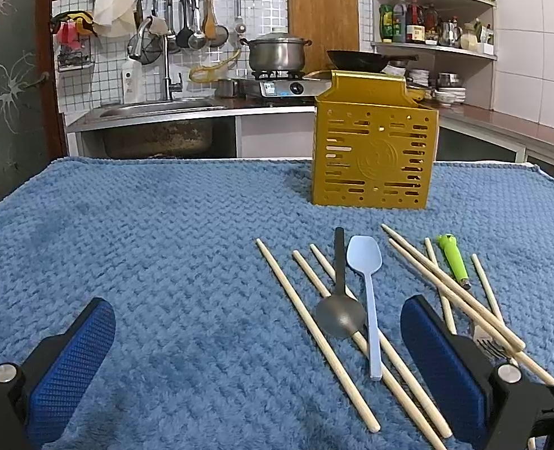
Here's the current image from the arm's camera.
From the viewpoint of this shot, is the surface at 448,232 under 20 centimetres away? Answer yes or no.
No

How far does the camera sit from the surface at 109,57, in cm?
140

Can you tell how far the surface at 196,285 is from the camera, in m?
0.28

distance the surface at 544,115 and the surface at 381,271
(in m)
1.72

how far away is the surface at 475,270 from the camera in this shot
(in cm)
30

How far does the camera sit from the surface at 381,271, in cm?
30

